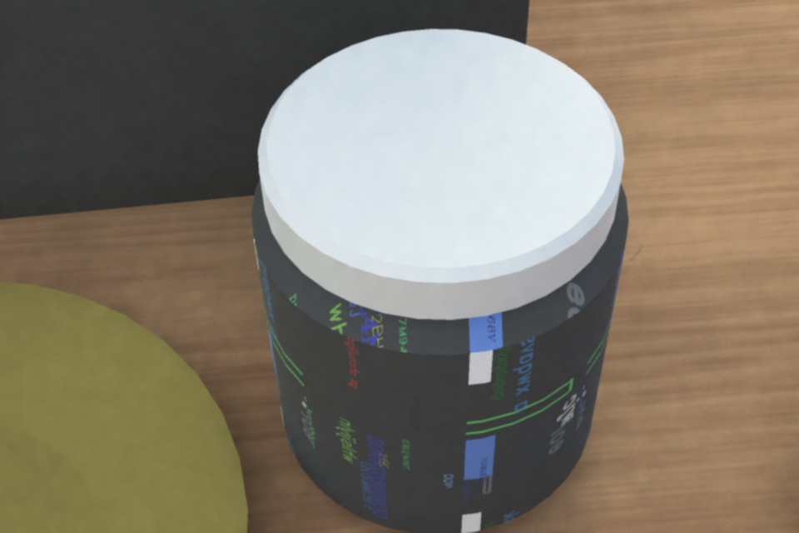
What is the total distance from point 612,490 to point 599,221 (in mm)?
97

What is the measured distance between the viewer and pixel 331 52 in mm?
333

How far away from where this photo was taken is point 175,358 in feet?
1.010

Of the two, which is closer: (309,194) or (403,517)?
(309,194)

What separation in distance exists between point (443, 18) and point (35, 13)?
0.360 ft

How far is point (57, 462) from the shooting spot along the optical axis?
304mm

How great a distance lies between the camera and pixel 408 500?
27.5 centimetres

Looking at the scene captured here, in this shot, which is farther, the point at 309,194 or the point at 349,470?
the point at 349,470

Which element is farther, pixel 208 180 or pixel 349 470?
pixel 208 180

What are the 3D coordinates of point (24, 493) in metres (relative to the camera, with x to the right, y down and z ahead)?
(-0.095, 0.057, 0.298)

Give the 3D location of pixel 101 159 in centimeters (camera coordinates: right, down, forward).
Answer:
(-8.9, -3.2, 35.3)

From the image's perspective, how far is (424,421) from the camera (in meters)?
0.250

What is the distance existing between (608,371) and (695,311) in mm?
34

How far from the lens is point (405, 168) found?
0.780 ft

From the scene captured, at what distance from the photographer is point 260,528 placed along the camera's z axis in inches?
11.62

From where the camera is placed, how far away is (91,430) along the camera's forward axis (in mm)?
305

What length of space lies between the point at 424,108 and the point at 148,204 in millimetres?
147
